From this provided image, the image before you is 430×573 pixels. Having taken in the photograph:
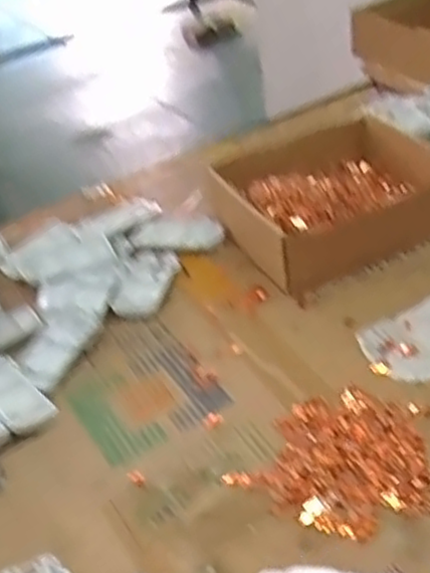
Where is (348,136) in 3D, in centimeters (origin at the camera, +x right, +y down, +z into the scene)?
(15.1, -16.9, 83.6)

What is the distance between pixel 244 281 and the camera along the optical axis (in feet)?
2.37

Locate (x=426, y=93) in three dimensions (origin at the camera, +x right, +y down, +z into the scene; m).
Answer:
(0.273, -0.248, 0.953)

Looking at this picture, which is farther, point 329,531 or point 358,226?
point 358,226

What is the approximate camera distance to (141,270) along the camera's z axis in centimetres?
74.8

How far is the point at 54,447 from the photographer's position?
1.945ft

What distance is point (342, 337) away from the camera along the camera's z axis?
64.3 centimetres

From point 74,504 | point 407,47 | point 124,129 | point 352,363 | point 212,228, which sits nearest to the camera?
point 74,504

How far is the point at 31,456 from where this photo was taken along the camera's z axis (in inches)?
23.19

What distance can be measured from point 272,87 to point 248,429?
47.39 inches

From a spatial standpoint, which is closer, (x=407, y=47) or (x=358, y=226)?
(x=358, y=226)

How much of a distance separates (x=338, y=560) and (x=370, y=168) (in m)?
0.47

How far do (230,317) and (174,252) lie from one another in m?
0.11

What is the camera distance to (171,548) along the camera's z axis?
506 mm

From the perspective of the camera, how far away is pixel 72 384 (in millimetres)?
645

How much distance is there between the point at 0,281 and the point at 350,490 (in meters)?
0.44

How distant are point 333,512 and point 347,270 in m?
0.27

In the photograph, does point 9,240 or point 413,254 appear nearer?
point 413,254

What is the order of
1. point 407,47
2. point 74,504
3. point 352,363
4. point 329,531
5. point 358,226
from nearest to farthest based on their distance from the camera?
point 329,531, point 74,504, point 352,363, point 358,226, point 407,47

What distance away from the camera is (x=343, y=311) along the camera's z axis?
66.9cm

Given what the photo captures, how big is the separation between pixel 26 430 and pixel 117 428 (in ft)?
0.24

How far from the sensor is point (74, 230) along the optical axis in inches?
32.20

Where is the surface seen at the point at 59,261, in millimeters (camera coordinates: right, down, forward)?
(-158, -24, 769)
